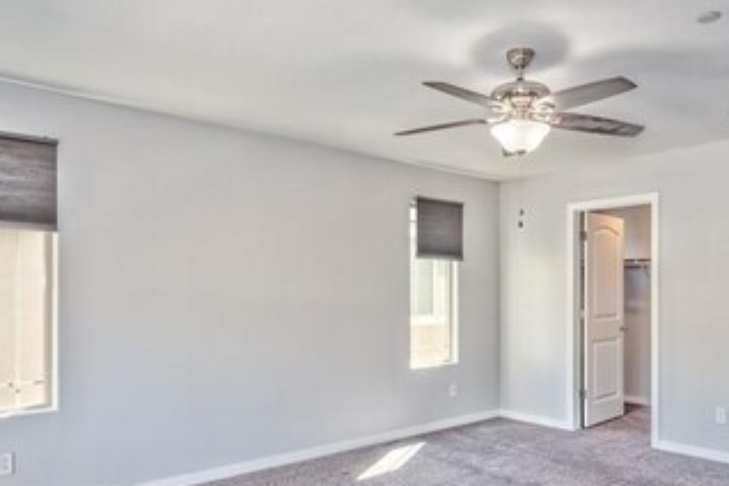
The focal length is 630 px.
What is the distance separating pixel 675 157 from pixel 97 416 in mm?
4650

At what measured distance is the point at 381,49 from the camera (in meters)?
3.15

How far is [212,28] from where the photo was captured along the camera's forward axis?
3.08 metres

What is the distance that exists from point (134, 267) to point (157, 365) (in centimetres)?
67

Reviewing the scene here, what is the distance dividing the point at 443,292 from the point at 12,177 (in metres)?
3.62

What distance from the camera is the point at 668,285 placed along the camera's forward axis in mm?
4950

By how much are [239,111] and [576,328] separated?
358 centimetres

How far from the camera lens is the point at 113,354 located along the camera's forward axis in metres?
4.28

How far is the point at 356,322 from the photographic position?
5388 millimetres

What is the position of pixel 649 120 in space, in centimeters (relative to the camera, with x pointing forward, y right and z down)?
(415, 197, -84)

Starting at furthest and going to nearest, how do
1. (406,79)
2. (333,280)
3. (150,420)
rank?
1. (333,280)
2. (150,420)
3. (406,79)

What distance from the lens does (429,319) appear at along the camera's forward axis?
6.04 metres

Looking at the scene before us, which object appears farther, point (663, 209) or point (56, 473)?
point (663, 209)

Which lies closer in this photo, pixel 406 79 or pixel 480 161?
pixel 406 79

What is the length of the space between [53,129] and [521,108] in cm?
284

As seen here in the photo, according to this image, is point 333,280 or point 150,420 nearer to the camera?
point 150,420

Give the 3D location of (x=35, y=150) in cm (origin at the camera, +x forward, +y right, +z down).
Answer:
(408, -186, -52)

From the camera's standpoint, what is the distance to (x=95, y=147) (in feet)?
14.1

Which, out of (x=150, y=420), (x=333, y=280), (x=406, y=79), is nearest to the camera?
(x=406, y=79)

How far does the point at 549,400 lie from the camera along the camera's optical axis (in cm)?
592

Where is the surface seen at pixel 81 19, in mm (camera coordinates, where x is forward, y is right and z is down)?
(3088, -1205, -967)

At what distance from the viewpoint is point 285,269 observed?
5029 mm

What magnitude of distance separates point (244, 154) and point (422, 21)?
236cm
